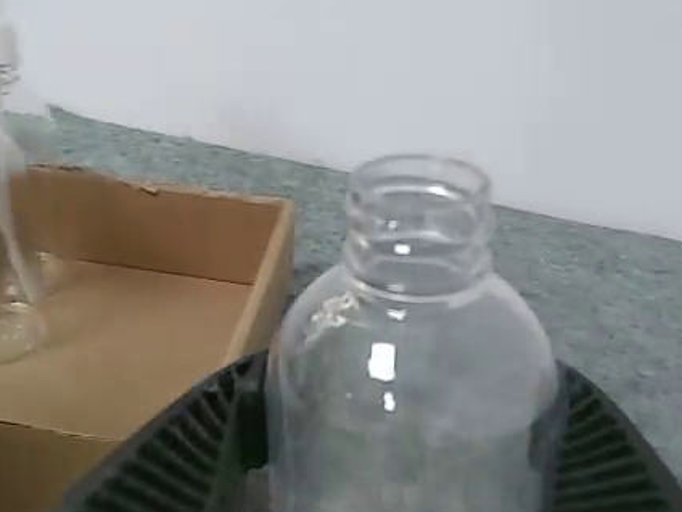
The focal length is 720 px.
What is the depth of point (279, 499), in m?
0.12
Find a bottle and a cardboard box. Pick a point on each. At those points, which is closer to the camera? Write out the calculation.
Bottle: at (415, 417), depth: about 10.3 cm
Cardboard box: at (172, 290), depth: about 35.9 cm
Depths: 10.3 < 35.9
Closer to the camera: bottle
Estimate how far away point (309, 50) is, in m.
0.46
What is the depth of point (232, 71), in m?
0.48
